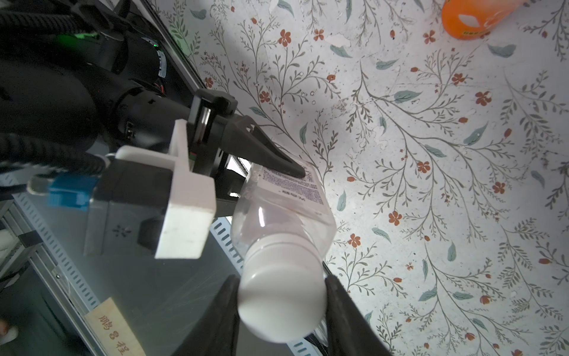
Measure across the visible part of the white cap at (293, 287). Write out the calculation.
Actual size ≈ 3.5 cm
Edge pixels: (239, 287), (325, 287)
Size in the image = 325 - 239 = 86 px
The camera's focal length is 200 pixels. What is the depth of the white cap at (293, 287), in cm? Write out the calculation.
Distance = focal length × actual size / size in the image = 200 × 3.5 / 86 = 8.1 cm
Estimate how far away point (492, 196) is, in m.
0.25
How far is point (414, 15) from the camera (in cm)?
23.9
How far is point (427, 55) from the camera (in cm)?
24.2
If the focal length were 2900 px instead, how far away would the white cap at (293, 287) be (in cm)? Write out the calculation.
Distance = focal length × actual size / size in the image = 2900 × 3.5 / 86 = 118.0 cm
